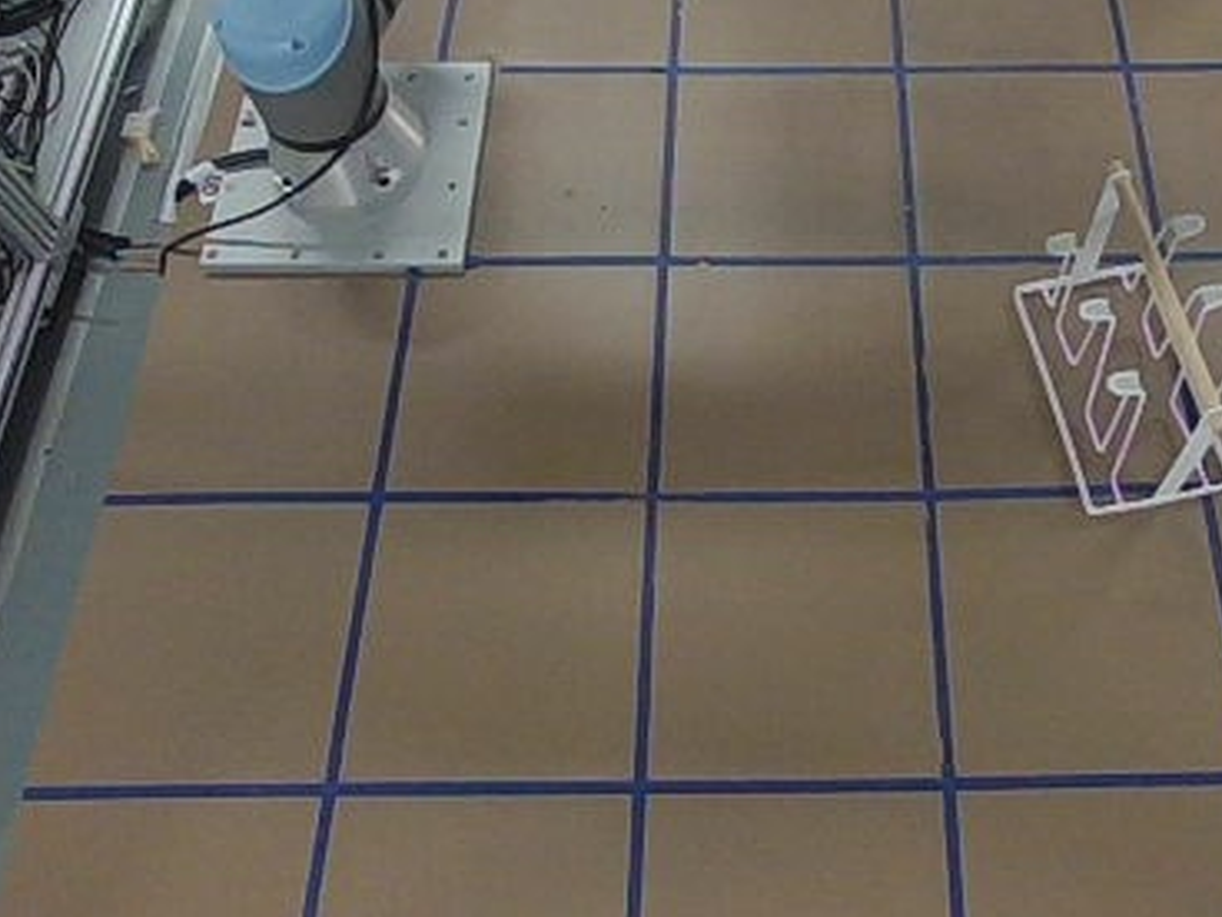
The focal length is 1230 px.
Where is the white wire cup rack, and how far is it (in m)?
(1140, 420), 1.087 m
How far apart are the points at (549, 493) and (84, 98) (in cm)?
156.0
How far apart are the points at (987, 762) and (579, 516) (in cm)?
39.1
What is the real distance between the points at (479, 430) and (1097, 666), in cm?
56.5
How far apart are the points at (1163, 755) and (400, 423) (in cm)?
69.9
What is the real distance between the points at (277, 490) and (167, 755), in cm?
22.4
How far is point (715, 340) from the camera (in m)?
1.14
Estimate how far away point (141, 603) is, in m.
1.02
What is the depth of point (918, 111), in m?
1.27
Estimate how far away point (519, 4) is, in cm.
134.5
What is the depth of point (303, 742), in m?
0.96
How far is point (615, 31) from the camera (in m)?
1.33
